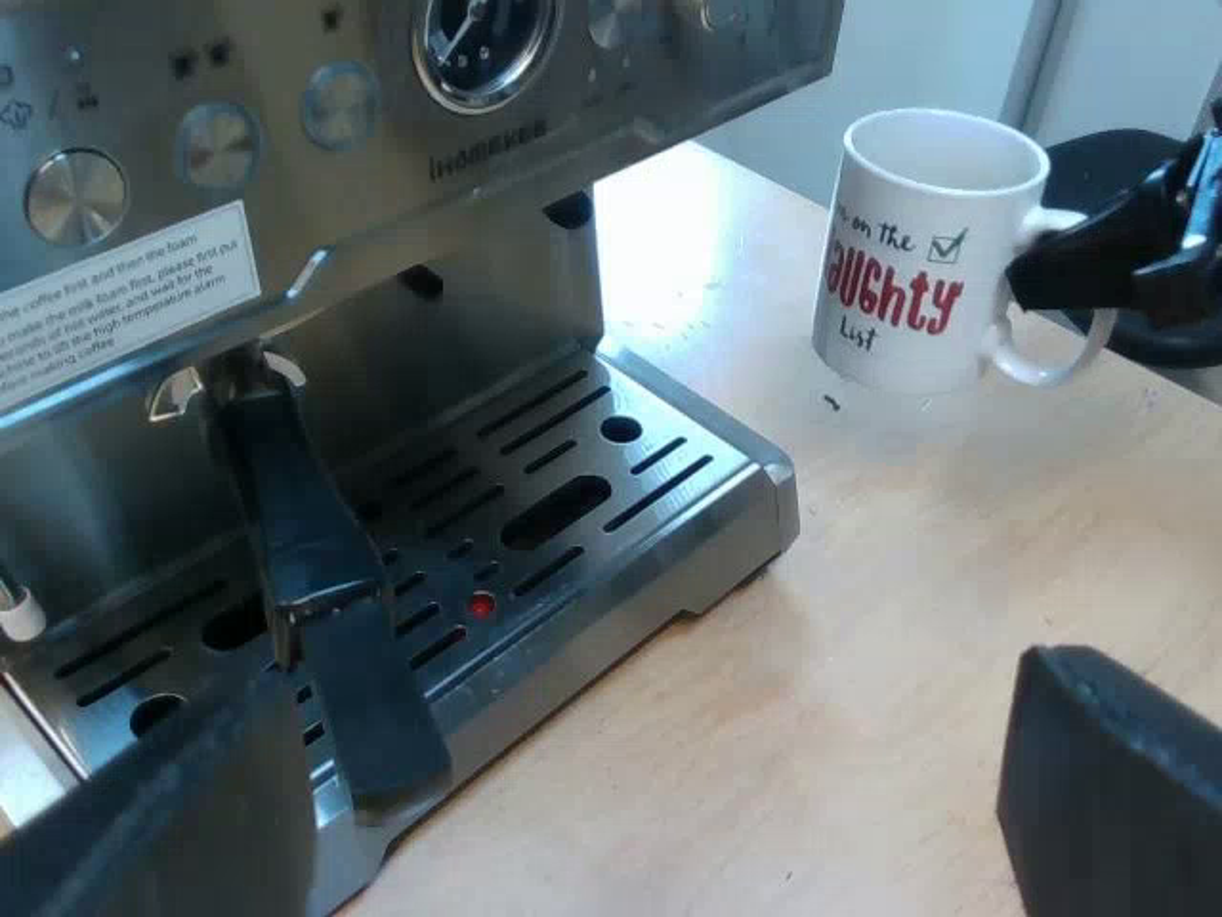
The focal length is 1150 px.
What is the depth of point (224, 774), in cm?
9.7
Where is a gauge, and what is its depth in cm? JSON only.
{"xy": [487, 39], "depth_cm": 27.5}
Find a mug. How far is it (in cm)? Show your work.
Position in the image: (917, 249)
Opposite edges: (952, 389), (994, 121)
Size in the image = sqrt((994 - 952)^2 + (389 - 121)^2) = 271 px
True size ≈ 11.3 cm
Depth = focal length * true size / size in the image = 1150 * 11.3 / 271 = 48.0 cm
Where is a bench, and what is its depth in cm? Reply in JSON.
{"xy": [917, 631], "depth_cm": 51.3}
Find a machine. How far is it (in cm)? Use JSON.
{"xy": [478, 134], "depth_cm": 28.8}
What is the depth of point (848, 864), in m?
0.429
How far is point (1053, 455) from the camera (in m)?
0.606
